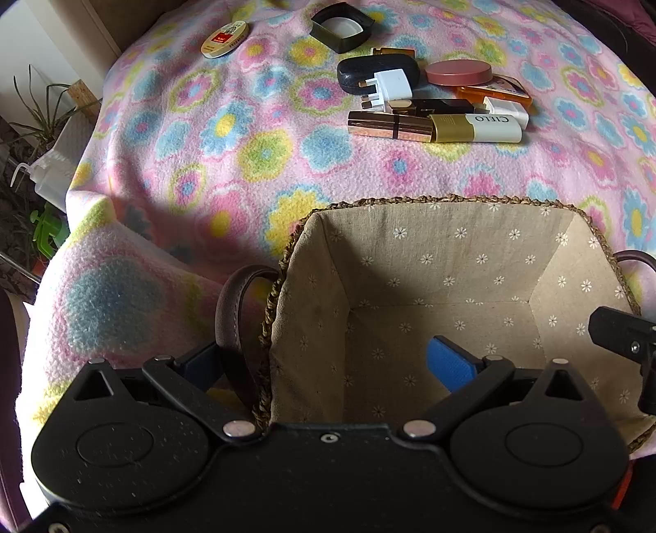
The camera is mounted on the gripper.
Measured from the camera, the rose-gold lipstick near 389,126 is two hundred twenty-two millimetres away.
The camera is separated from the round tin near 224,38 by three hundred four millimetres.
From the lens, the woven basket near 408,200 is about two hundred millimetres away.
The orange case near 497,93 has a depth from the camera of two hundred twenty-nine millimetres.
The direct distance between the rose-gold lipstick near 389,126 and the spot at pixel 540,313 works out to two hundred millimetres.
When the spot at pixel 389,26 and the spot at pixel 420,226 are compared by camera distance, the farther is the spot at pixel 389,26.
